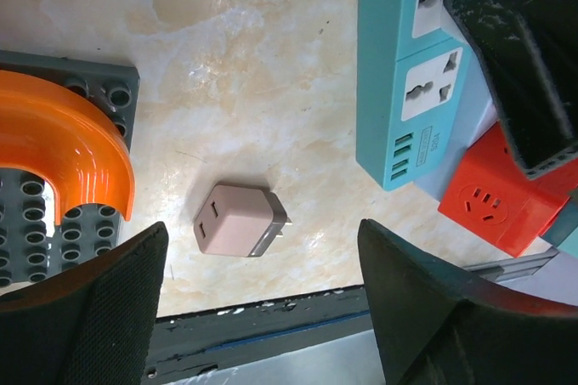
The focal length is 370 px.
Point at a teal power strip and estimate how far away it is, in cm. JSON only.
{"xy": [410, 68], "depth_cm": 17.6}
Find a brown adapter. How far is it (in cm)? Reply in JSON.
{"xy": [240, 219], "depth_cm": 21.2}
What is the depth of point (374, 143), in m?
0.223
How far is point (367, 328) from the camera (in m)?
0.526
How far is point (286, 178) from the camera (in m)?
0.244
